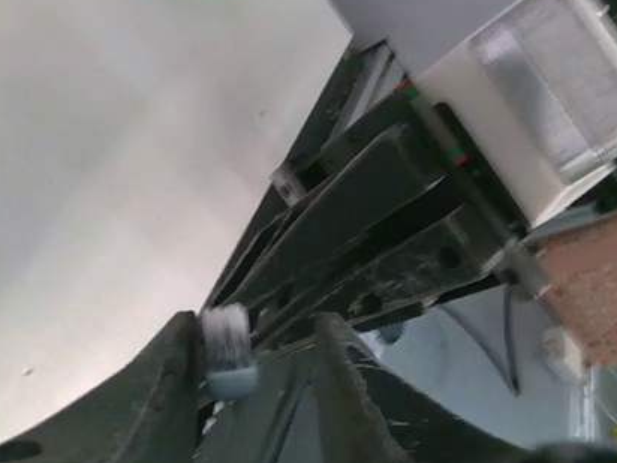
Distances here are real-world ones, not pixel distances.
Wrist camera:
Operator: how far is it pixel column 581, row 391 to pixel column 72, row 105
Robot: It's about 31.3 in.
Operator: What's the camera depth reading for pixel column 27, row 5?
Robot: Approximately 15.1 in.
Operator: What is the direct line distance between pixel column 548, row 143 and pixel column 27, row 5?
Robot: They're about 13.6 in apart.
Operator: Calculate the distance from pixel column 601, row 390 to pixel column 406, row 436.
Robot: That's roughly 40.2 in.
